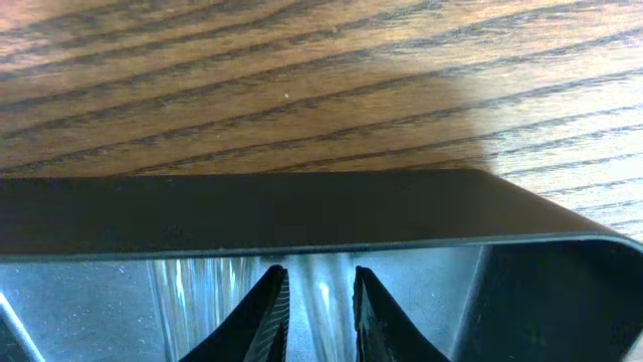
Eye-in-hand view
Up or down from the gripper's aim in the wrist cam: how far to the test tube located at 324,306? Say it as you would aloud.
Two centimetres down.
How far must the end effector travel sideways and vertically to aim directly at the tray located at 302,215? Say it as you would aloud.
Zero centimetres left / four centimetres up.
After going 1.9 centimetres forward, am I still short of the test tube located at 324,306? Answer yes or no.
No.
